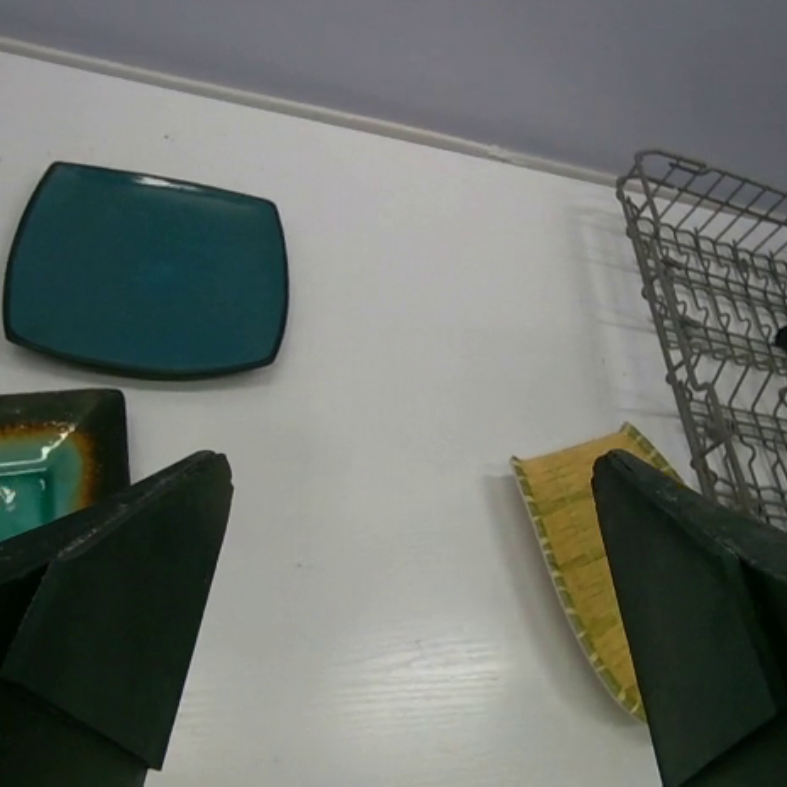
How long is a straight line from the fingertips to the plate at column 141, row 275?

approx 39.1cm

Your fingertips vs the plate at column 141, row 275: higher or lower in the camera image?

lower

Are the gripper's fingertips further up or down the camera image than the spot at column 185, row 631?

up

